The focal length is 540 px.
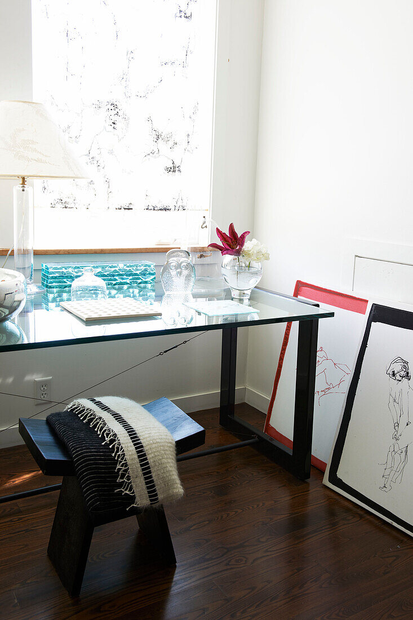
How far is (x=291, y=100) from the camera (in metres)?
2.68

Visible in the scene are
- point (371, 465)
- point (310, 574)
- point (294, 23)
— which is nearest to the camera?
point (310, 574)

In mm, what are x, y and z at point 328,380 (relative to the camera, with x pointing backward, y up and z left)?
(-2439, -315, -549)

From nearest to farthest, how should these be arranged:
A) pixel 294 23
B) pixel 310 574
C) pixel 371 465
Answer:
pixel 310 574, pixel 371 465, pixel 294 23

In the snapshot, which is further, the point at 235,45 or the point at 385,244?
the point at 235,45

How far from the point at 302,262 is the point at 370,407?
847mm

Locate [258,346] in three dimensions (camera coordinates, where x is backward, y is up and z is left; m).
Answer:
(-3.04, -0.21, -0.29)

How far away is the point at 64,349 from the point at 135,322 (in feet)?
2.93

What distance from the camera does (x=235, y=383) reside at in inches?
121

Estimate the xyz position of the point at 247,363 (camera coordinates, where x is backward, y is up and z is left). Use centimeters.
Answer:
(-315, -31, -24)

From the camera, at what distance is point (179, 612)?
1566 millimetres

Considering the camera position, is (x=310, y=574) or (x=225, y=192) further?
(x=225, y=192)

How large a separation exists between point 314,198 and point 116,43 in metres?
1.15

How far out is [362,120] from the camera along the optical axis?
2.28 m

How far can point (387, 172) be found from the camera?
7.14 feet

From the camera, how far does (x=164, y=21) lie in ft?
8.55

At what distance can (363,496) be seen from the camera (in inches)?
82.9

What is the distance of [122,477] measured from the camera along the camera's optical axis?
1509 millimetres

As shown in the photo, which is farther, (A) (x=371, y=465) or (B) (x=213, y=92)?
(B) (x=213, y=92)

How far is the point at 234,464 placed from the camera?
2.44 m

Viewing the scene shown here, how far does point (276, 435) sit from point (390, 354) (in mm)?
803

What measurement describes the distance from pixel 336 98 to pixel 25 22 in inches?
53.1

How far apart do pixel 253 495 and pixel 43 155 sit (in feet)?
5.00
